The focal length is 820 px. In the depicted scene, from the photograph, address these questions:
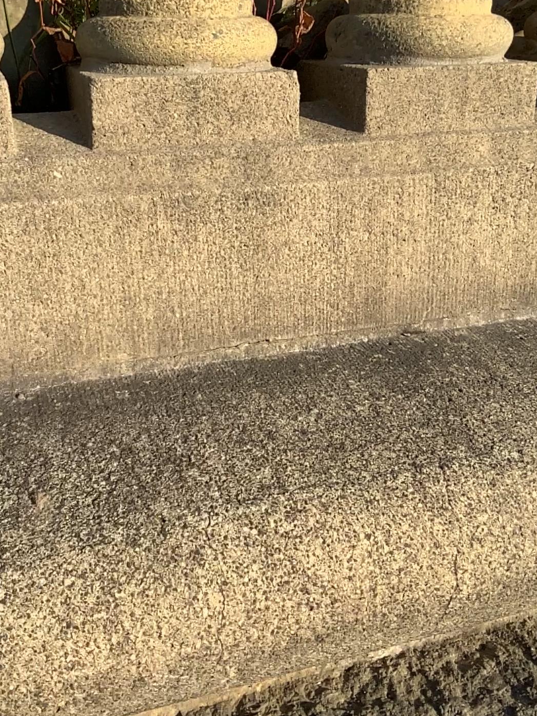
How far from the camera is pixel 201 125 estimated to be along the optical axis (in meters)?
0.71

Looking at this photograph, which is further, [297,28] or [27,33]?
[297,28]

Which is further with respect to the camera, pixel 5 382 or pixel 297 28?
pixel 297 28

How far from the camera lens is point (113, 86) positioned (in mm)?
685

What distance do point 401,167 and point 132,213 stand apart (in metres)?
0.26

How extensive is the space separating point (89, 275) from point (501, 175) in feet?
1.37

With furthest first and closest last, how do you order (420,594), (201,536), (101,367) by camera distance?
(101,367), (420,594), (201,536)

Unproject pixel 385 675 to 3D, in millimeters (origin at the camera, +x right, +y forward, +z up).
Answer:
(109, 782, -293)

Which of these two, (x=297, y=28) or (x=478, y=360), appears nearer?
(x=478, y=360)

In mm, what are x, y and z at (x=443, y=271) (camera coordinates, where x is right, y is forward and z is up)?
(177, 824, 87)

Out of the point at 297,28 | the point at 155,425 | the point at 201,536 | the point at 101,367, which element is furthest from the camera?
the point at 297,28

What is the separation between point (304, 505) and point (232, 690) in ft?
0.48

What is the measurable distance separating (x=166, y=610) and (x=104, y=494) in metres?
0.10

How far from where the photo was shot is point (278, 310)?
779 mm

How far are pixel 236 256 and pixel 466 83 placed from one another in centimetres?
29

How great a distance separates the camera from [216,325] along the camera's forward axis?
0.76m

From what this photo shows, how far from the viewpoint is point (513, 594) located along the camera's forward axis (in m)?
0.66

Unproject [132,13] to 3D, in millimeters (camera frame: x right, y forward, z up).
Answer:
(-119, 696, 301)

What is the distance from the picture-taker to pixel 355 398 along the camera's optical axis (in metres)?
0.72

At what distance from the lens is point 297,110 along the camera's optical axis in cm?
81

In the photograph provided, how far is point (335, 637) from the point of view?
0.61 meters

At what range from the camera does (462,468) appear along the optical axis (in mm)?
647

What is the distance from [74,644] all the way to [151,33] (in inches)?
19.2
